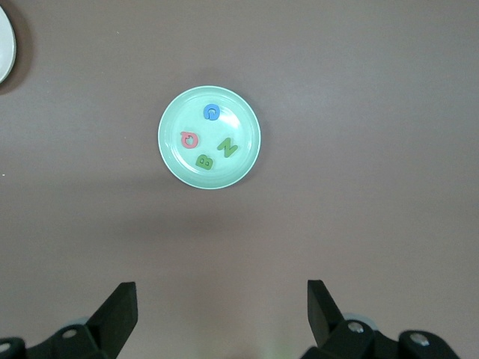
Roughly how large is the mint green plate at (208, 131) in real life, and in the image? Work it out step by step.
Real size: about 19.8 cm
Opposite edges: (209, 86), (209, 188)
Size in the image = 188 - 86 = 102 px
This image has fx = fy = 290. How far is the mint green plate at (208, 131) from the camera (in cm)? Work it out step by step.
Distance = focal length * real size / size in the image = 290 * 19.8 / 102 = 56.3 cm
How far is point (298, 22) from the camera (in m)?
0.546
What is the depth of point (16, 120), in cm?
58.5
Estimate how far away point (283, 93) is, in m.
0.567
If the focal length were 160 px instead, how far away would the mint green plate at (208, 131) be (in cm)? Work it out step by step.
Distance = focal length * real size / size in the image = 160 * 19.8 / 102 = 31.1 cm
